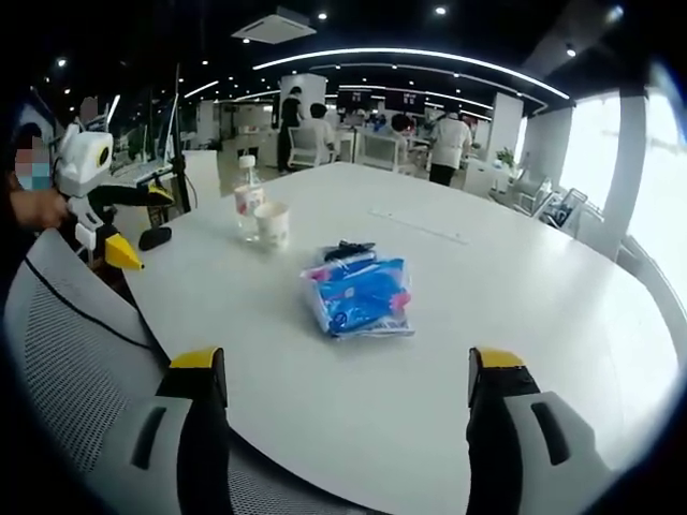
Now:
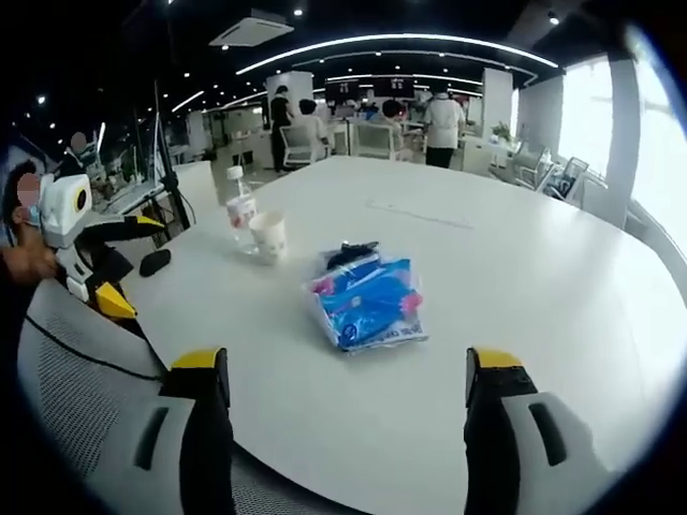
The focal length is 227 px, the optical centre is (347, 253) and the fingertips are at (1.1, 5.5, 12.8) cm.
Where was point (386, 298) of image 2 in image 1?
[378, 293]
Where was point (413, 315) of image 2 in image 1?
[401, 312]
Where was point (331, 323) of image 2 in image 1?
[324, 309]
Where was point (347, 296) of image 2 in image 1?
[343, 285]
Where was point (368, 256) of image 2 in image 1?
[364, 254]
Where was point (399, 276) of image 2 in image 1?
[392, 274]
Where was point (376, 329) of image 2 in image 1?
[365, 320]
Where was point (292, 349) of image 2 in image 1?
[284, 332]
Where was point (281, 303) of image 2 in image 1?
[278, 288]
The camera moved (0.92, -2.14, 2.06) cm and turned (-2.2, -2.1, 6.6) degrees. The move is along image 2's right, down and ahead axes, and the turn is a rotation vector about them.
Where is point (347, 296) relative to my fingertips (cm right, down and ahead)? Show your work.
Match in image 1: (343, 285)
Lens distortion: small
Without the rotation = (343, 285) rotated by (2.2, 2.1, -6.6) degrees = (354, 276)
Parallax in y = 276 − 296 = -20 px
Pixels from centre = 276 − 253 = 23 px
Depth = (focal length × move down − pixels from centre × move ahead) ÷ parallax = (227 × (-2.14) − 23 × 2.06) ÷ (-20) = (-485.78 − 47.38) ÷ (-20) = -533.16 ÷ (-20) = 26.7 cm
Right of the camera = (x − centre x) × depth ÷ focal length = (347 − 347) × 26.7 ÷ 227 = 0.0 cm
Down from the camera = (y − centre y) × depth ÷ focal length = (296 − 253) × 26.7 ÷ 227 = 5.1 cm
Offset = (right, down, depth) − fingertips = (0.0, 5.1, 26.7) − (1.1, 5.5, 12.8) = (-1.1, -0.4, 13.9) cm
Would closing now pinch that exact spot? no
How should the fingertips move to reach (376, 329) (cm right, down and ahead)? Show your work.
Match in image 1: (365, 320)
Lens distortion: too large to triangulate
Depth by eye ≈ 26.0 cm
Right of the camera ≈ 3.5 cm
Down from the camera ≈ 9.2 cm
Offset = (right, down, depth) − fingertips = (3.5, 9.2, 26.0) − (1.1, 5.5, 12.8) = (2.4, 3.7, 13.2) cm
Would closing now pinch that exact spot? no
